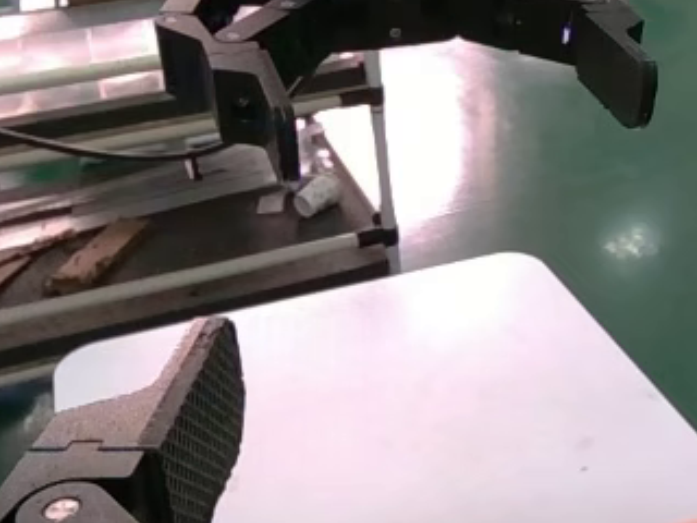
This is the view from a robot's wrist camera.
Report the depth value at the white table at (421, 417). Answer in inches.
Close to 37 in.

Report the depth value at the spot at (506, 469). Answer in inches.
Close to 34 in.

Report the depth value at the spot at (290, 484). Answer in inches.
Close to 35 in.

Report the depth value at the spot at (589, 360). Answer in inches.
Close to 39 in.

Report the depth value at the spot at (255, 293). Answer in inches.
Close to 75 in.

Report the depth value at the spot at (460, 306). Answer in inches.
Close to 43 in.

